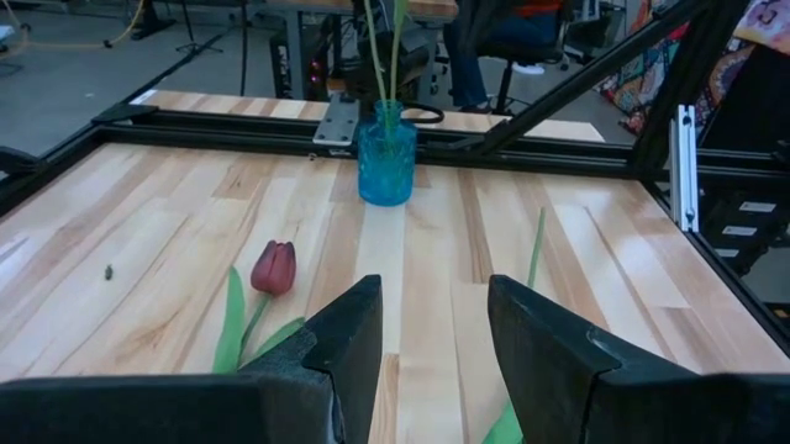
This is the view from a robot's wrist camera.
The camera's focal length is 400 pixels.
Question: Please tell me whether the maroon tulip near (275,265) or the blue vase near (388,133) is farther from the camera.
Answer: The blue vase.

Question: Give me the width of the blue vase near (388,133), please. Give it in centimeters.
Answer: 6.0 cm.

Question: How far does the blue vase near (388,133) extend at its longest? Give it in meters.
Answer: 0.113 m.

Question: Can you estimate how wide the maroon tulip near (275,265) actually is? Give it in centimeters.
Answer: 3.0 cm.

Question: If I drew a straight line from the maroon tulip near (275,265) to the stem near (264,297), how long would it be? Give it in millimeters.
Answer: 35 mm.

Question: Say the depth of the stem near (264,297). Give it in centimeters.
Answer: 33.7 cm.

